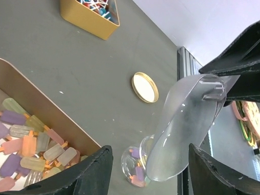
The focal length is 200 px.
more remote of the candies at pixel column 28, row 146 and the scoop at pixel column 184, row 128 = the candies
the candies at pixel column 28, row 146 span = 3.3 centimeters
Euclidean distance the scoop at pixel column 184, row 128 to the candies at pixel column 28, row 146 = 20.1 centimeters
